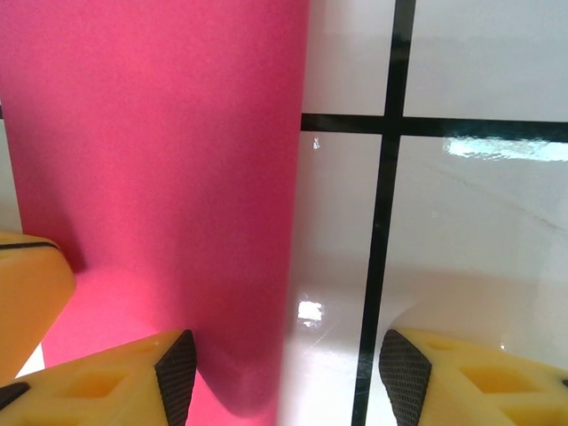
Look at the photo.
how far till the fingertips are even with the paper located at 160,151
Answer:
~1.7 centimetres
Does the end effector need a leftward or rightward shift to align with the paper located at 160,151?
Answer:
Left
